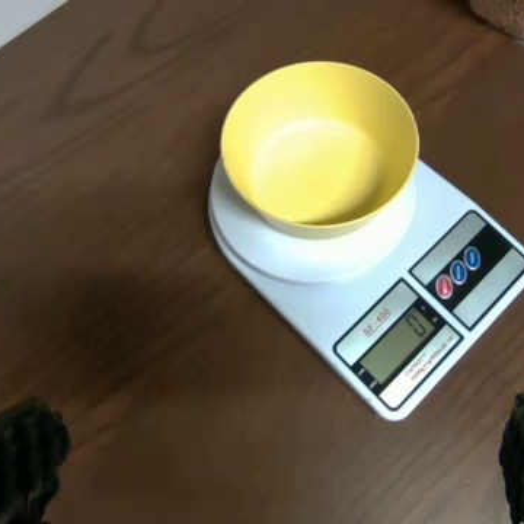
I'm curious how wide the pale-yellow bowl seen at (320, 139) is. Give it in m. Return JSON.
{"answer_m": 0.12}
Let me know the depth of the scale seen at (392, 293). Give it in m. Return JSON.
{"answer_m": 0.31}
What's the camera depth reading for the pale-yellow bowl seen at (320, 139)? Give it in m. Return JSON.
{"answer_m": 0.33}
